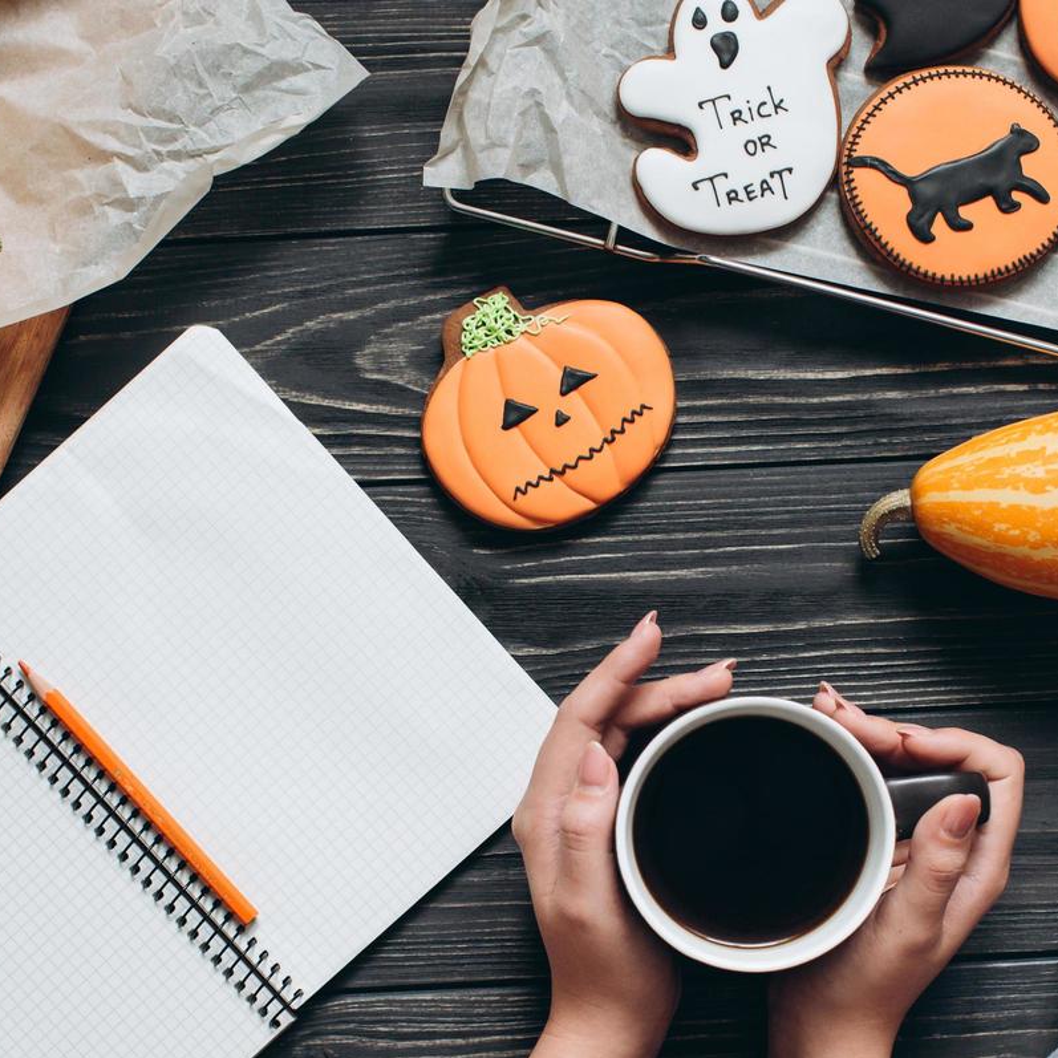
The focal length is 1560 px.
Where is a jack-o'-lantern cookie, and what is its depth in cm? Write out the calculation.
Position in the image: (546, 408)
Endpoints: (429, 461), (665, 353)
Apparent size = √((665 - 429)² + (461 - 353)²) = 260 px
True size ≈ 9.7 cm
Distance = focal length × true size / apparent size = 1560 × 9.7 / 260 = 58.2 cm
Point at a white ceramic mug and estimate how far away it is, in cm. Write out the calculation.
Position in the image: (880, 834)
Endpoints: (627, 884), (981, 778)
Apparent size = √((981 - 627)² + (884 - 778)²) = 370 px
True size ≈ 11.2 cm
Distance = focal length × true size / apparent size = 1560 × 11.2 / 370 = 47.2 cm
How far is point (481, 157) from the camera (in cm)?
57.0
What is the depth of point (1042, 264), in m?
0.58
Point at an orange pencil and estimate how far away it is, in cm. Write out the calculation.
Position in the image: (142, 797)
Endpoints: (19, 661), (251, 923)
Apparent size = √((251 - 19)² + (923 - 661)²) = 350 px
True size ≈ 12.9 cm
Distance = focal length × true size / apparent size = 1560 × 12.9 / 350 = 57.5 cm
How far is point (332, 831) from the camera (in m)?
0.58
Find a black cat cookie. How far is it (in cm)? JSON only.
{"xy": [956, 175], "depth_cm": 56.6}
